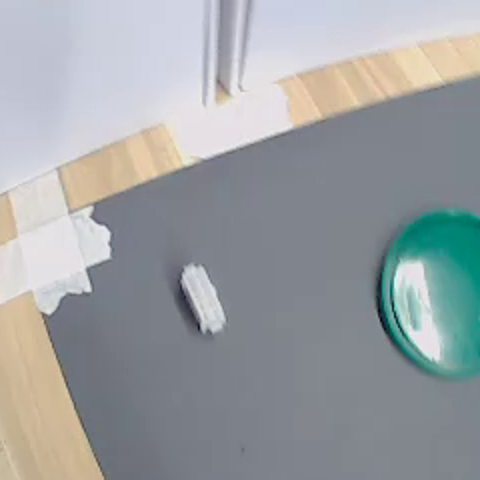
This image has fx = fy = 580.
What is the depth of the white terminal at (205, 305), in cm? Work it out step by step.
Physical size ≈ 3.3 cm
Opposite edges: (187, 264), (218, 333)
Apparent size = √((218 − 187)² + (333 − 264)²) = 76 px
Distance = focal length × physical size / apparent size = 580 × 3.3 / 76 = 25.2 cm
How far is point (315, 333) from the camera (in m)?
0.266
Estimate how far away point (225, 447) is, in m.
0.250
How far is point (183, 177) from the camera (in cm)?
28.7
